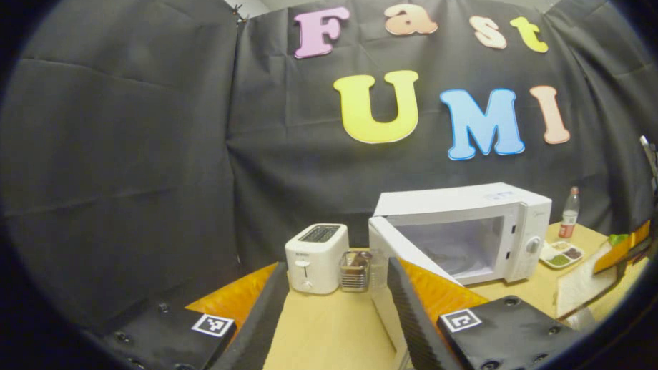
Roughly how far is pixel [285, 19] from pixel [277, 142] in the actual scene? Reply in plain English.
roughly 81.3 cm
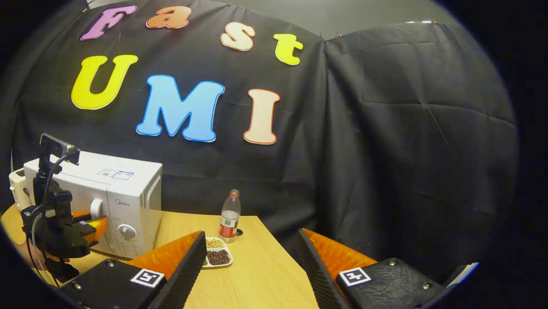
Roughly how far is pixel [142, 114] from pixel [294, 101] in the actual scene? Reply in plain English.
roughly 73.5 cm
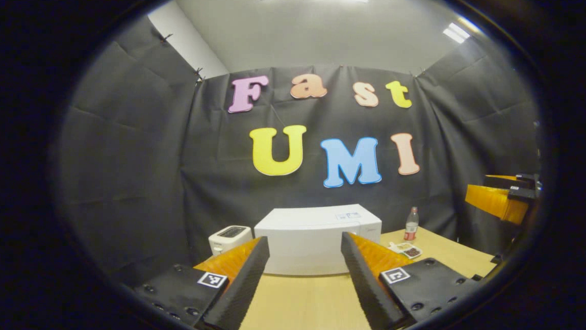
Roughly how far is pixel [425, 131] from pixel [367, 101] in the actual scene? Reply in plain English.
roughly 56.2 cm
